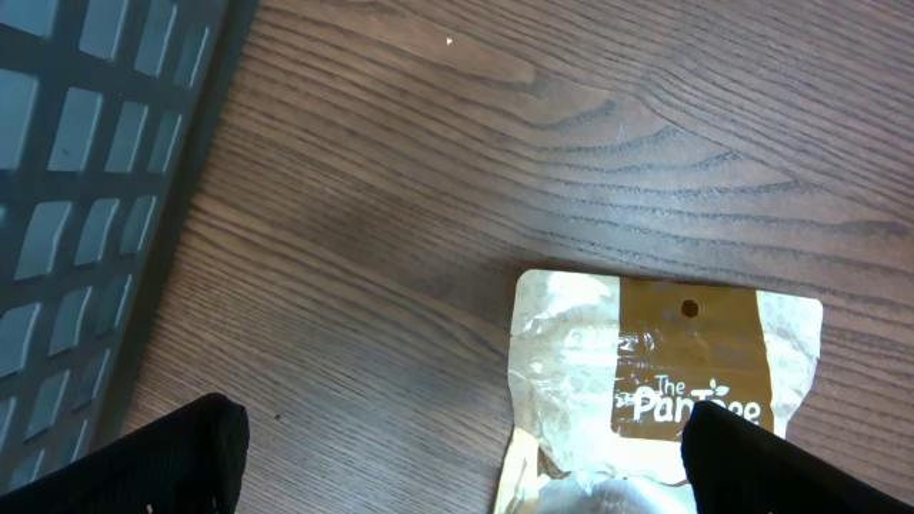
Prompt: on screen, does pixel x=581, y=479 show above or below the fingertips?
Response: below

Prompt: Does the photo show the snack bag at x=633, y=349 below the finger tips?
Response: no

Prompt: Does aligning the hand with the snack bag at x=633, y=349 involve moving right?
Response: yes

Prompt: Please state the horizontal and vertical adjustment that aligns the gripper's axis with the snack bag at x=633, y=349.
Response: right 7.2 cm / down 4.5 cm

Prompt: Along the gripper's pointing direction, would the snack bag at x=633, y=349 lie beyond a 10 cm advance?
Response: no

